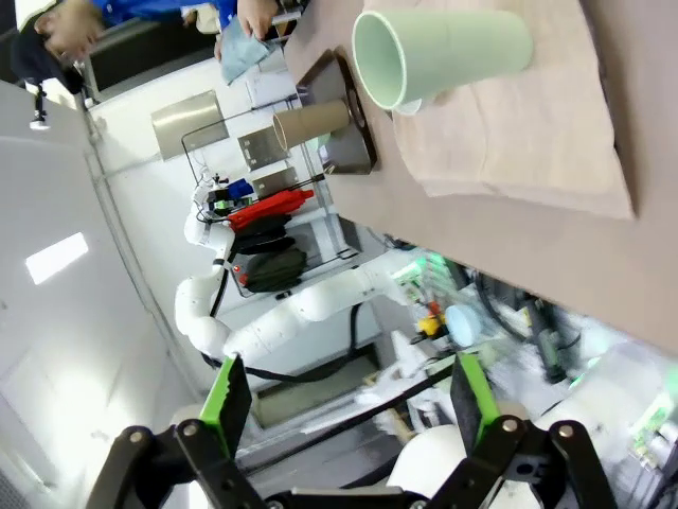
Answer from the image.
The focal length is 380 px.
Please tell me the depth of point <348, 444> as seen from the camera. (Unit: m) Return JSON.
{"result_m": 3.79}
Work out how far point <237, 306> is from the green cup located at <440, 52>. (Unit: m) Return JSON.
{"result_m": 4.71}
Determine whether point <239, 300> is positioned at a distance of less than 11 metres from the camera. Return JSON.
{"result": true}
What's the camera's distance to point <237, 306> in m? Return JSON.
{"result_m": 4.69}
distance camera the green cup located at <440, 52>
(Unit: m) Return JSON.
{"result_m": 0.26}
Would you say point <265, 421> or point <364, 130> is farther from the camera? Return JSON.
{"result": "point <265, 421>"}
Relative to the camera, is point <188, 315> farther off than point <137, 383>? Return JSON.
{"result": false}
